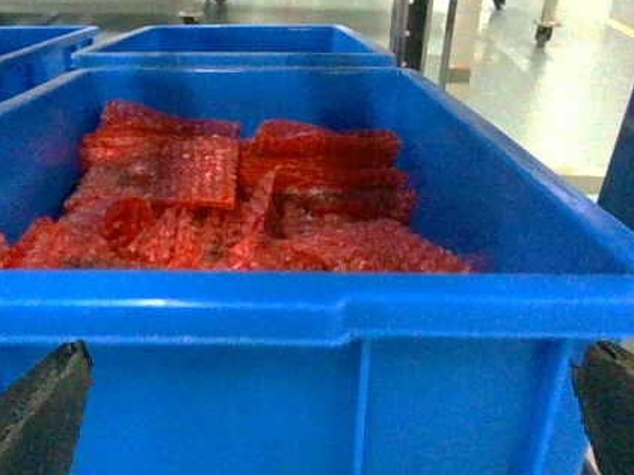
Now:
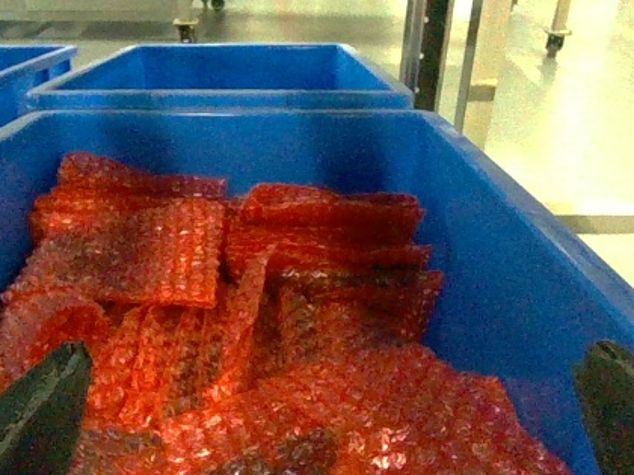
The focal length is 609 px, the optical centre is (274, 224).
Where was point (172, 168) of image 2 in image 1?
[194, 114]
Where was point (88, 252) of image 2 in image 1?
[130, 173]
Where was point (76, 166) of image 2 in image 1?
[115, 111]
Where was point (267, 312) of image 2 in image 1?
[275, 218]
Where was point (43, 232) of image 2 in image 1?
[91, 162]
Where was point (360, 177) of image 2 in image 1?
[350, 124]
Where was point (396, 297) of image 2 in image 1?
[377, 210]
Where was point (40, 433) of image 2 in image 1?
on the gripper
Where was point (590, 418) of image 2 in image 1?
on the gripper
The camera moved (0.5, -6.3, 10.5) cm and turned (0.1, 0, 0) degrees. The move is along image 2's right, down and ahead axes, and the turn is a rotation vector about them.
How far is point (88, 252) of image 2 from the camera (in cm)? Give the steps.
In image 1: (130, 173)
Lens distortion: small
Without the rotation = (130, 173) rotated by (-0.1, 0, 0) degrees = (130, 174)
Disparity in y = 174 - 252 = -78 px
Pixels from centre = 174 - 224 = -50 px
Depth = (focal length * move down - pixels from centre * move ahead) / disparity = (609 * (-6.3) - (-50) * 10.5) / (-78) = (-3836.7 - (-525)) / (-78) = -3311.7 / (-78) = 42.5 cm
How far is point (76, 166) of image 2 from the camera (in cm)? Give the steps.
In image 1: (115, 111)
Lens distortion: small
Without the rotation = (115, 111) rotated by (-0.1, 0, 0) degrees = (115, 112)
Disparity in y = 112 - 166 = -54 px
Pixels from centre = 112 - 224 = -112 px
Depth = (focal length * move down - pixels from centre * move ahead) / disparity = (609 * (-6.3) - (-112) * 10.5) / (-54) = (-3836.7 - (-1176)) / (-54) = -2660.7 / (-54) = 49.3 cm
